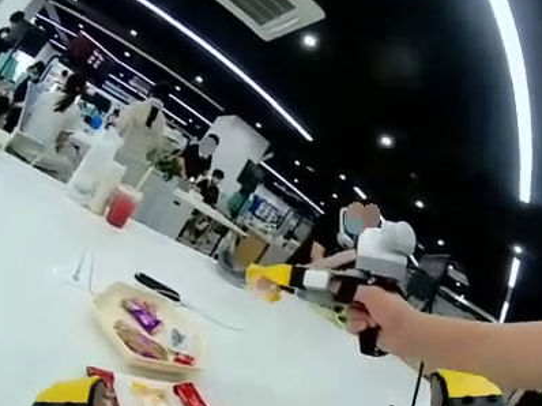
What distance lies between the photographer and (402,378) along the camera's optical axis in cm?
110.9

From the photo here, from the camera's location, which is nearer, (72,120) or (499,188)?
(72,120)

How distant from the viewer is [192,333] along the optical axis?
0.481m

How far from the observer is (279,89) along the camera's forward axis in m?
4.196

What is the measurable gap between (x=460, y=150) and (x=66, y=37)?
7761 mm

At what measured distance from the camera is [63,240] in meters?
0.506

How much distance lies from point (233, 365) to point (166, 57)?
19.713ft

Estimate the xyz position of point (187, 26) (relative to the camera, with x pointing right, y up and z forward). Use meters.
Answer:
(-1.058, 2.369, 3.166)

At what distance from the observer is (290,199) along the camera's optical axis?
585.6 cm

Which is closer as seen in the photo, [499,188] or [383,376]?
[383,376]

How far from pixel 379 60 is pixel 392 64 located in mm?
149

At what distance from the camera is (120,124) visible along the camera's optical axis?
7.184ft

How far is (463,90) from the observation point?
209.2cm

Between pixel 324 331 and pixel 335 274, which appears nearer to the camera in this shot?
pixel 335 274

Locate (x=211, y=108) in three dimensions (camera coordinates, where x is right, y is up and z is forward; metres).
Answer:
(-1.289, 2.133, 6.080)

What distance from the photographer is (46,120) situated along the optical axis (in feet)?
5.052

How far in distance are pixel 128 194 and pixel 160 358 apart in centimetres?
60.6

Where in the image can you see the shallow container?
[146,330]
